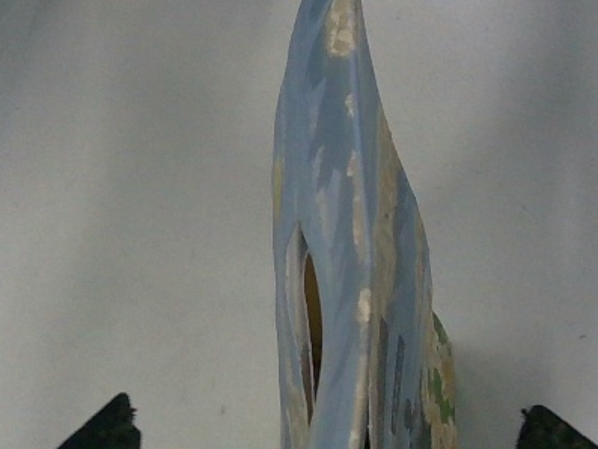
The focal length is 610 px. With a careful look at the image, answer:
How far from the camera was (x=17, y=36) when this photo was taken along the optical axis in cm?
34.6

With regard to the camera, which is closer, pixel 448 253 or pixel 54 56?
pixel 448 253

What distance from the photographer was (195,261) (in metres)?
0.259

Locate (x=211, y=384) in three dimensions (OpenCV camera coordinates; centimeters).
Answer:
(-3.4, 6.4, 23.2)

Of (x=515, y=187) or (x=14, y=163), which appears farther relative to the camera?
(x=14, y=163)

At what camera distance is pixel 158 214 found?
27.3 cm

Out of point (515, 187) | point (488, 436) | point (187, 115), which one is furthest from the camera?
point (187, 115)

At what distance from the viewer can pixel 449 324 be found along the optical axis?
230mm

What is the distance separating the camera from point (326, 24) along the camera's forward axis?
10.1 centimetres

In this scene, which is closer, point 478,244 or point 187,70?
point 478,244

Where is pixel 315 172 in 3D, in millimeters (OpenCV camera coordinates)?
(3, -8, 95)

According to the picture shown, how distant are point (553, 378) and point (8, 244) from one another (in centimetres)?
24.2

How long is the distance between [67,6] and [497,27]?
0.235 meters

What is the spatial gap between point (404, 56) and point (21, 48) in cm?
21.2

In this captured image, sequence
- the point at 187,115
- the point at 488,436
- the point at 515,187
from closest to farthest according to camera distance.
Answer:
1. the point at 488,436
2. the point at 515,187
3. the point at 187,115

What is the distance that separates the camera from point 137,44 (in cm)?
32.6

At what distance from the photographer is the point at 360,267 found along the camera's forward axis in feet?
0.259

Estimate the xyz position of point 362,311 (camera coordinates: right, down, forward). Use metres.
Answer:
(0.008, 0.011, 0.077)

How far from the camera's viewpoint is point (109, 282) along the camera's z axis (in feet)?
0.856

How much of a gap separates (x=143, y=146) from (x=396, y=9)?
141 millimetres

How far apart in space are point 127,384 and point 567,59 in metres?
0.238

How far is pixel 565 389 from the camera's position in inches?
8.36
